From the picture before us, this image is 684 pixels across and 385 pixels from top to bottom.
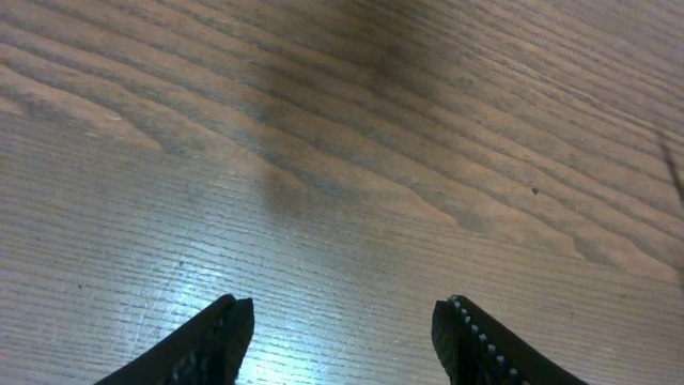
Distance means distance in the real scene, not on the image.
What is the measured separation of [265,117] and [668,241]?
0.873 ft

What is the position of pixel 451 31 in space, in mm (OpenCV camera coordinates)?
(58, -87, 187)

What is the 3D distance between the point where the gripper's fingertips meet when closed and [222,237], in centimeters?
10.3

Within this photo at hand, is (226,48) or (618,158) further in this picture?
(618,158)

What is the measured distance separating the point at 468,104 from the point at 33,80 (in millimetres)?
214

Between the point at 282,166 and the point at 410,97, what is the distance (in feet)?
0.255

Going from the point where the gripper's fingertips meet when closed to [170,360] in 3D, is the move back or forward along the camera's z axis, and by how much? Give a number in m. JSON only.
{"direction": "back", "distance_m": 0.035}

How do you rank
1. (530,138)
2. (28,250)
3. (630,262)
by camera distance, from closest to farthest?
(28,250)
(530,138)
(630,262)

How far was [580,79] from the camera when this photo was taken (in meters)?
0.203

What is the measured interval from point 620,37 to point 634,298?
0.165m

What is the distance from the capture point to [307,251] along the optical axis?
0.185 meters

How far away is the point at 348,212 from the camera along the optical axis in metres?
0.187

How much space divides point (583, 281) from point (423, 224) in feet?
0.376

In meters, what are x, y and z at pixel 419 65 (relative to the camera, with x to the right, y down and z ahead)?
(0.040, -0.068, 0.186)

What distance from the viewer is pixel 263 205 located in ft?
0.587

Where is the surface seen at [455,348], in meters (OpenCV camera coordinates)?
(0.028, 0.039, 0.086)

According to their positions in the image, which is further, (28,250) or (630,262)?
(630,262)

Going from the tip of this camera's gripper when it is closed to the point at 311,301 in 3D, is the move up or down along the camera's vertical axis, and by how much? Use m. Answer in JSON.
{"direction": "down", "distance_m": 0.025}

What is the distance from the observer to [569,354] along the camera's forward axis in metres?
0.220

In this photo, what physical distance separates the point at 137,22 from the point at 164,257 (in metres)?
0.113

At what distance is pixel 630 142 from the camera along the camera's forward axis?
0.698 feet

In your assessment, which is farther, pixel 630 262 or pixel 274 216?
pixel 630 262

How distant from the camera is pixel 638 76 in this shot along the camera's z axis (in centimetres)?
20.9

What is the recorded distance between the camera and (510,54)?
0.636 feet

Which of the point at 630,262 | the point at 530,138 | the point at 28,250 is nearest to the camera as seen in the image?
the point at 28,250

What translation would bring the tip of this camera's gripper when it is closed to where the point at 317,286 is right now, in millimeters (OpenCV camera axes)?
(-14, 17, 93)

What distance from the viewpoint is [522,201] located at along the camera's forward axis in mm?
204
